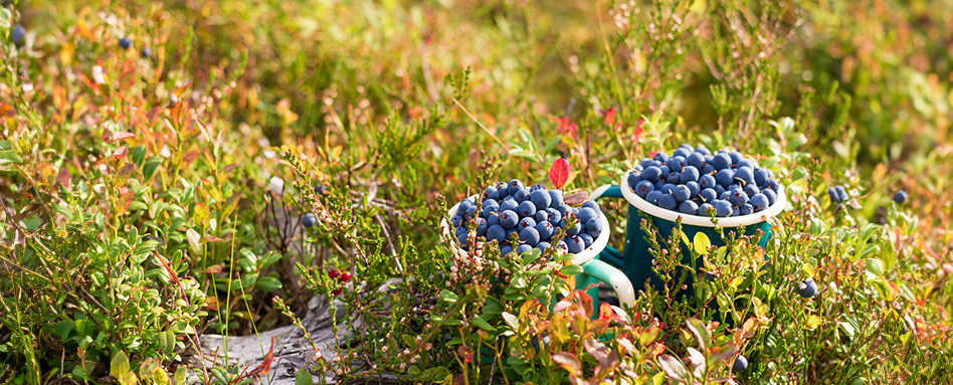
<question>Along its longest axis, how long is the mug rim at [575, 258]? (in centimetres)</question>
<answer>About 8.1 centimetres.</answer>
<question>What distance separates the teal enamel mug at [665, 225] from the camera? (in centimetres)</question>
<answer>Its depth is about 43.9 centimetres.</answer>
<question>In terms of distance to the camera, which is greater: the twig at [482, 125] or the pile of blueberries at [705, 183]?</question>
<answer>The farther one is the twig.</answer>
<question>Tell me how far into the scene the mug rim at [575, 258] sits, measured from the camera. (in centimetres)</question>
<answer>Estimated at 40.1 centimetres.</answer>
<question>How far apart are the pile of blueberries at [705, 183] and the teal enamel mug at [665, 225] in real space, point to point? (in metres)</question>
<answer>They're about 0.029 metres apart.</answer>
